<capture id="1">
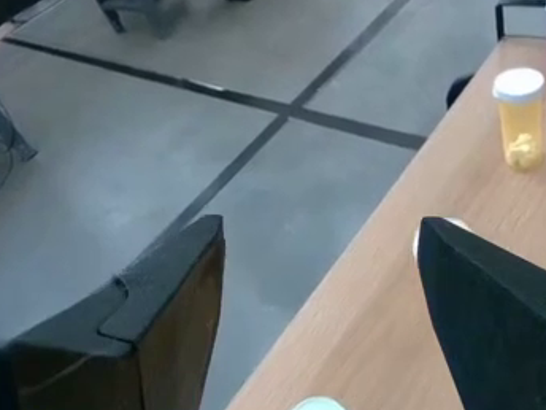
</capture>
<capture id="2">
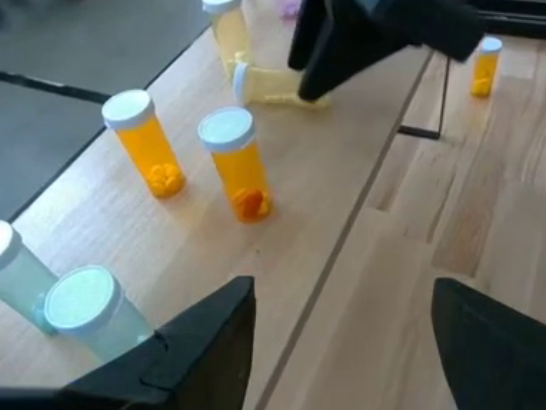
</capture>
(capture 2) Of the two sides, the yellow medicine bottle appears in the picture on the left.
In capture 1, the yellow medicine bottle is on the right.
